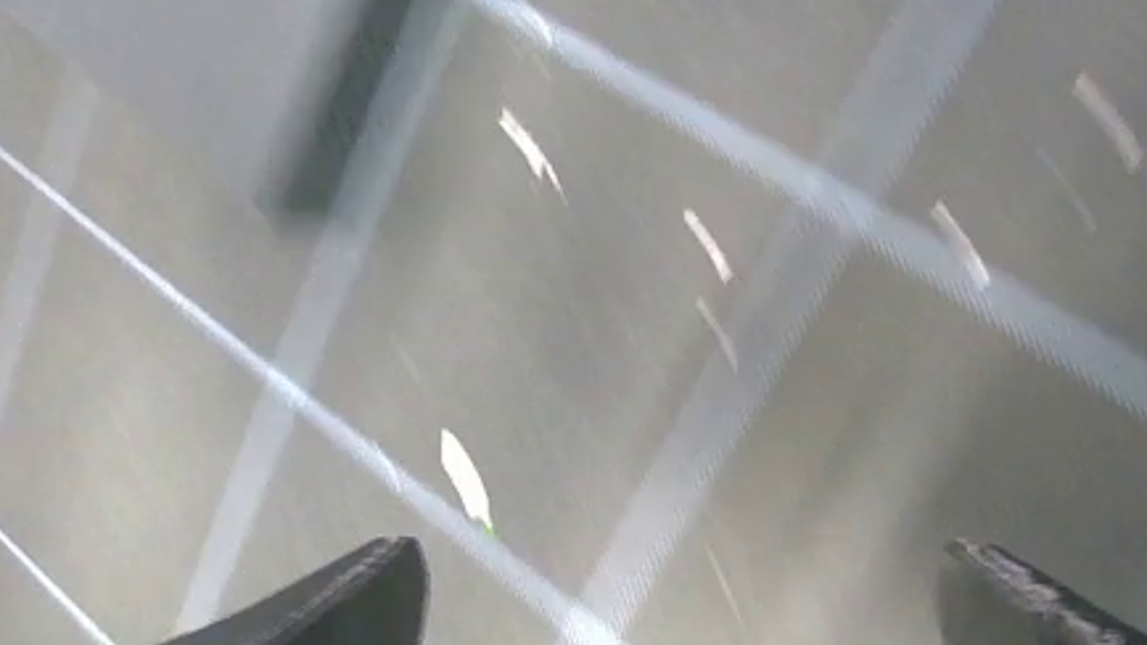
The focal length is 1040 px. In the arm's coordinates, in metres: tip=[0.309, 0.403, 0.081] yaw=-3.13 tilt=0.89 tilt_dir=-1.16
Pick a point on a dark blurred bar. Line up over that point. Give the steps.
Dark blurred bar: at (381, 30)
Going straight down, the gripper lands at: (823, 517)
Offset right in the image ≈ -0.108 m
Offset up in the image ≈ 0.108 m
Image right, in the arm's axes = (cos(yaw), sin(yaw)) = (cos(-3.13), sin(-3.13)) = (-1.000, -0.012)
Image up, in the arm's axes = (-sin(yaw), cos(yaw)) = (0.012, -1.000)
Move = offset right × image right + offset up × image up = -0.108 × (-1.000, -0.012) + 0.108 × (0.012, -1.000) = (0.109, -0.107) m
New position = tip + move = (0.309, 0.403) + (0.109, -0.107) = (0.418, 0.296) m
Distance to move = √(0.109² + (-0.107)²) = 0.153 m
Lined up before moving (within 0.02 m)? 0.153 ≥ 0.02, so no
